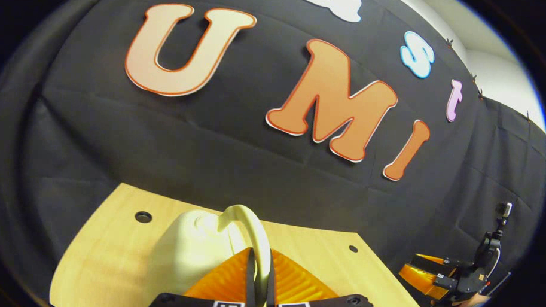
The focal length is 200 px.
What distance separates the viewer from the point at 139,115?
46.3cm

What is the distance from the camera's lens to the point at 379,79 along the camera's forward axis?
52.9 centimetres

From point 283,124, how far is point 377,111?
339mm

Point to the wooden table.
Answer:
(104,260)

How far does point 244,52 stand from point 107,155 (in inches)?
23.44

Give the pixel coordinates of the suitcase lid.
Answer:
(188, 245)

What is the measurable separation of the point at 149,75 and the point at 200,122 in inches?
8.93

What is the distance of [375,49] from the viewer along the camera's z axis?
47.8 cm

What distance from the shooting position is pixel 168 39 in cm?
38.2

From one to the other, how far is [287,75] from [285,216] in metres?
0.602

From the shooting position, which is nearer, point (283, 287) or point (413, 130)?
point (283, 287)

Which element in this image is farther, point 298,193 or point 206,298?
point 298,193

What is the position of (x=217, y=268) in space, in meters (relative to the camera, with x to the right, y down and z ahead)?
(-0.034, 0.082, 0.097)

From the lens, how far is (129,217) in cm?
47.9

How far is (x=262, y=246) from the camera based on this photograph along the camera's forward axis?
0.114 m

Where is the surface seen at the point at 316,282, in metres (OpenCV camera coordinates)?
(0.026, 0.080, 0.081)

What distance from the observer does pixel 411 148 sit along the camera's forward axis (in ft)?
2.186

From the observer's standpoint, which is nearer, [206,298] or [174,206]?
[206,298]

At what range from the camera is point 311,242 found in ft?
2.498
